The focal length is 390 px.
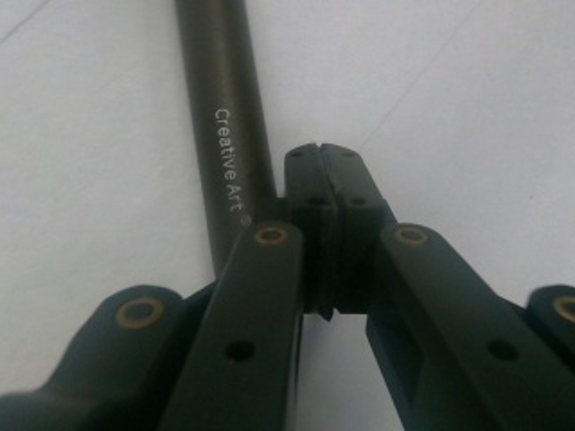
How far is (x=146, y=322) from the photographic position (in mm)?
61

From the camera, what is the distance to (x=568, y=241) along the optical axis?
0.436 feet

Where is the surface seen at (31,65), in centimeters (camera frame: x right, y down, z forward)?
(-6.9, -4.1, 10.6)

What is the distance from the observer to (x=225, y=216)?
3.66 inches

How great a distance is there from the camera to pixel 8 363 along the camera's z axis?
101mm

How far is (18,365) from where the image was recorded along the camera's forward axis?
3.98 inches

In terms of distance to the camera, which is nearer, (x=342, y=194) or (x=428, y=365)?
(x=428, y=365)

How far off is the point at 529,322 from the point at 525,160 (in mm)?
89

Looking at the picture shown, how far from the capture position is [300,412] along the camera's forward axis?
0.113 m

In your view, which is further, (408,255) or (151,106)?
(151,106)

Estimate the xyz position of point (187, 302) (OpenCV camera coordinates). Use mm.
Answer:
(-17, 15, 66)

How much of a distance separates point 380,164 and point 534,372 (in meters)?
0.081

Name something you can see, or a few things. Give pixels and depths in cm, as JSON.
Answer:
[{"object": "handle", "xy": [227, 135], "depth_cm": 9.3}]

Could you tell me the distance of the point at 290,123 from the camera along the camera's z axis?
118 mm

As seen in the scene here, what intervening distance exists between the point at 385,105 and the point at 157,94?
2.73 inches

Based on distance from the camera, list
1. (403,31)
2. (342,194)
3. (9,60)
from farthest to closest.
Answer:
(403,31), (9,60), (342,194)

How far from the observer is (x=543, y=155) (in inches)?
5.23

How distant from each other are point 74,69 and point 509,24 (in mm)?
141
